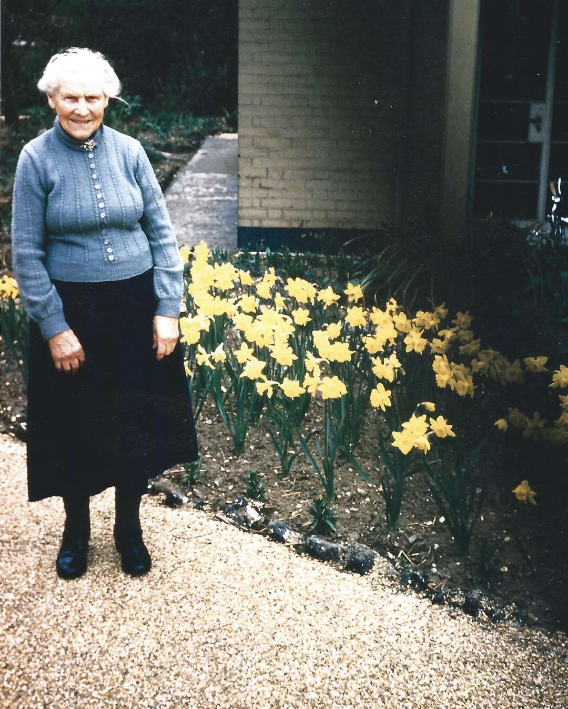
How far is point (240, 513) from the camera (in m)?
3.12
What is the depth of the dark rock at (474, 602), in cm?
262.5
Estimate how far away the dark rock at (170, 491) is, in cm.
327.7
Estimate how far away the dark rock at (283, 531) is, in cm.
298.2
